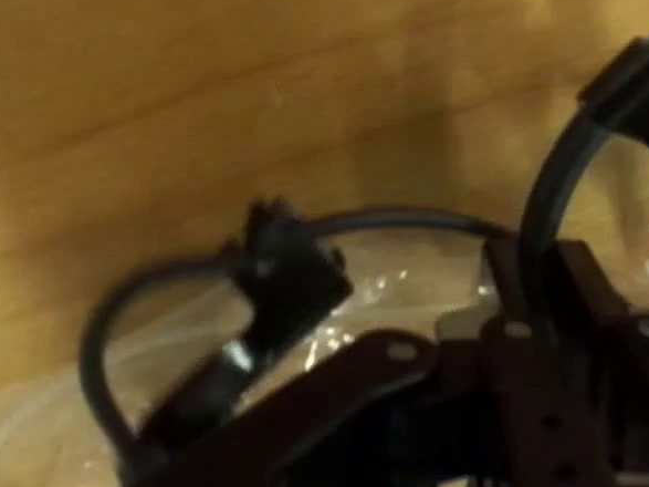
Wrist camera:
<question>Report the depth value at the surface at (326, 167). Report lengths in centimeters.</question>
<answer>Close to 18.8 centimeters.</answer>
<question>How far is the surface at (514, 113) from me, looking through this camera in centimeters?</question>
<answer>That's 19.3 centimeters.</answer>
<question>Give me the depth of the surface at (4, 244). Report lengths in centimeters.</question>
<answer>Somewhere near 17.9 centimeters.</answer>
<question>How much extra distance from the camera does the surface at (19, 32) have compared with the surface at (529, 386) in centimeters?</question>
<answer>The surface at (19, 32) sits 6.2 centimeters further back.</answer>
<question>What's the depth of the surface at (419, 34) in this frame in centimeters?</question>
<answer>About 18.1 centimeters.</answer>
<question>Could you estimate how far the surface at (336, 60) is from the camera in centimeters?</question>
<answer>The camera is 17.9 centimeters from the surface at (336, 60).</answer>
